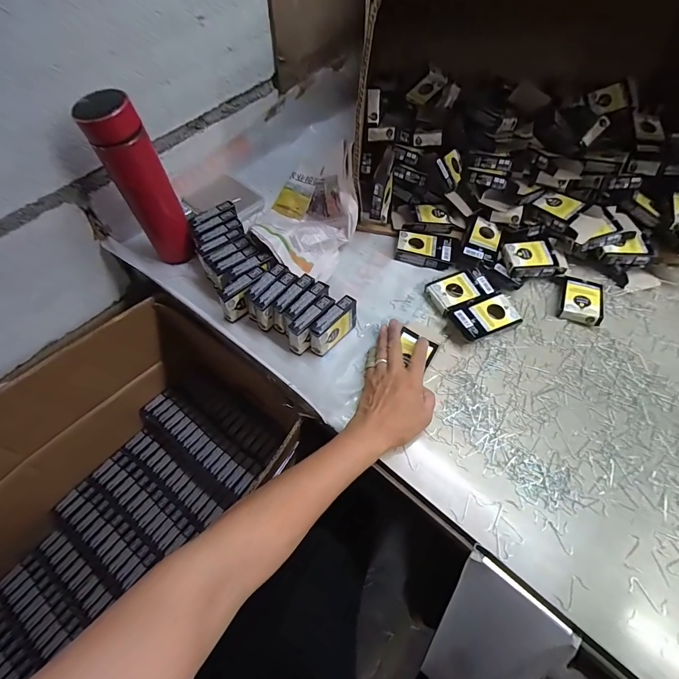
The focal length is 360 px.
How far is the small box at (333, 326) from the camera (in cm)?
48.8
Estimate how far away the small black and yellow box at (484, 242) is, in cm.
59.1
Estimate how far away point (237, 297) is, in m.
0.50
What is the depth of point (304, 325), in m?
0.48
